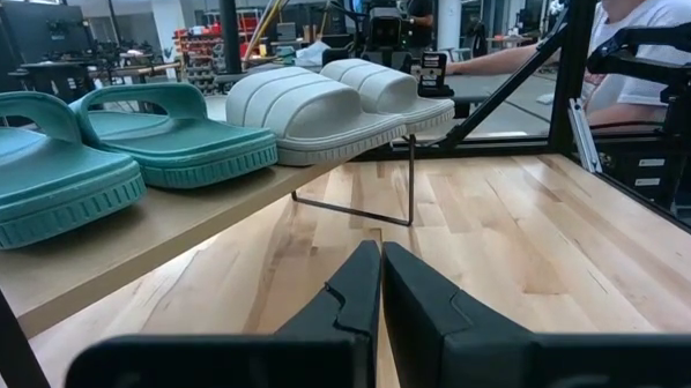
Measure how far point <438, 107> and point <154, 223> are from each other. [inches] around 10.5 in
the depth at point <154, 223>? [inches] around 8.2 in
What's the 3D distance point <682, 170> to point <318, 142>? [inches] around 31.8 in
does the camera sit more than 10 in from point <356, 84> yes
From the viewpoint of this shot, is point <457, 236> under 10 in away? no
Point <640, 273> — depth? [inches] around 15.4 in
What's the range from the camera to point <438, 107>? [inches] around 14.2 in
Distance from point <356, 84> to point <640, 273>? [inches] around 14.0 in
